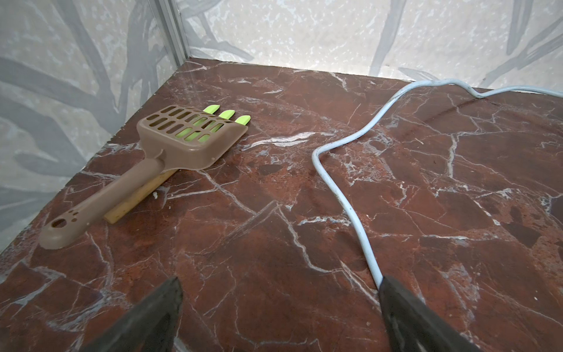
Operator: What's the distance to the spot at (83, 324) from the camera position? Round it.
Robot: 14 cm.
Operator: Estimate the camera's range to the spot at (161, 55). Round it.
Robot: 37 cm.
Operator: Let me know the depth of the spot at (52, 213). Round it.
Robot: 19 cm.
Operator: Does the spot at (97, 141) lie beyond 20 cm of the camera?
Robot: Yes.
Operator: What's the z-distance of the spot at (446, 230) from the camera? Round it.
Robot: 19 cm.
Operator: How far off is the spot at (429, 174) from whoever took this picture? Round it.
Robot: 23 cm.
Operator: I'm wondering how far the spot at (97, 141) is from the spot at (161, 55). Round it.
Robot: 19 cm.
